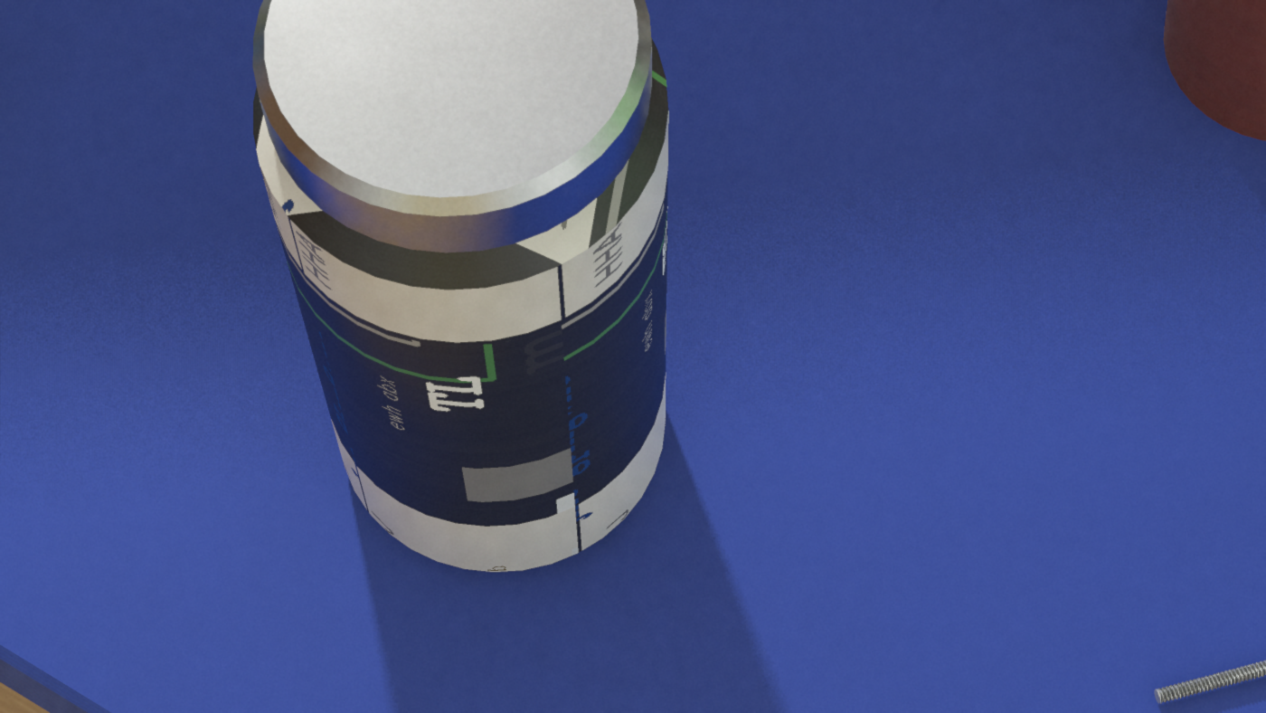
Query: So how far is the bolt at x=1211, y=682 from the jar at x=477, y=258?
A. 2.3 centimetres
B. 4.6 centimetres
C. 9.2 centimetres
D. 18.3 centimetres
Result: D
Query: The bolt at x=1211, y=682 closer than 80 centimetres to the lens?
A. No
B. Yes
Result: B
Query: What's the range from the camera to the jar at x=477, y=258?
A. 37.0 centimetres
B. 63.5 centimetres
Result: A
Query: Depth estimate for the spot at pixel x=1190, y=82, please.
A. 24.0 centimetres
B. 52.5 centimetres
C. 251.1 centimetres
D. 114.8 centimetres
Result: B
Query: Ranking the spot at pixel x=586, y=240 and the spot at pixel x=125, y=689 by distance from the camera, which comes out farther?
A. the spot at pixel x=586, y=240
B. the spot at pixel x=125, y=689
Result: B
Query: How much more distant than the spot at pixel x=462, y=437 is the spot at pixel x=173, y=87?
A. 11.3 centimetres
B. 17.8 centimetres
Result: A
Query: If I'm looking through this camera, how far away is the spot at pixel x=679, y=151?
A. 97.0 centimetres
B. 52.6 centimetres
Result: B
